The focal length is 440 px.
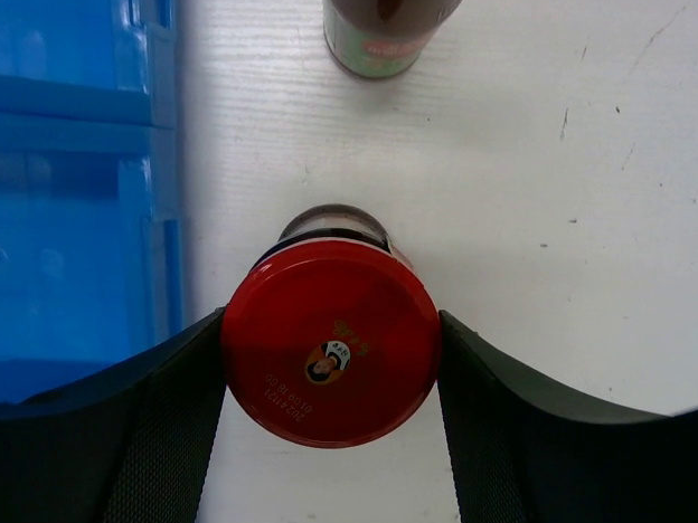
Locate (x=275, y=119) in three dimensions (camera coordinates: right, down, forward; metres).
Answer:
(-0.040, -0.078, 0.240)

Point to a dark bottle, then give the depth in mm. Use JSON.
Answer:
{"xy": [386, 28], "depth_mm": 149}

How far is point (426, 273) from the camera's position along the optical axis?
261mm

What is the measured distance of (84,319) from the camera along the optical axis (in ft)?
0.85

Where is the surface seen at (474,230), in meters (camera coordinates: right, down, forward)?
(0.074, -0.018, 0.256)

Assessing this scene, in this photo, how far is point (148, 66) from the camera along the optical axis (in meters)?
0.18

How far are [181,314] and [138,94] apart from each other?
112 millimetres

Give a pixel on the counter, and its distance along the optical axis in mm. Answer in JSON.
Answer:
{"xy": [531, 162], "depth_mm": 248}

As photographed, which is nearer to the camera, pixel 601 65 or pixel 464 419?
pixel 464 419

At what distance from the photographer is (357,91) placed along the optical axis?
238 millimetres

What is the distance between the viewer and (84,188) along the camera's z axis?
24.2cm

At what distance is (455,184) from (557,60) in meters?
0.09

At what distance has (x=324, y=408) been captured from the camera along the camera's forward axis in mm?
130

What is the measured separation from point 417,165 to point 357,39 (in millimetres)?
92

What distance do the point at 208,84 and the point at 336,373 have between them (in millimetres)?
182

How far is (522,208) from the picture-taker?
25.4 cm

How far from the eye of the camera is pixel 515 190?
25.2 cm

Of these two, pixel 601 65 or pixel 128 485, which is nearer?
pixel 128 485

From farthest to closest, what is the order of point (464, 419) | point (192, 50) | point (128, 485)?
point (192, 50) → point (464, 419) → point (128, 485)
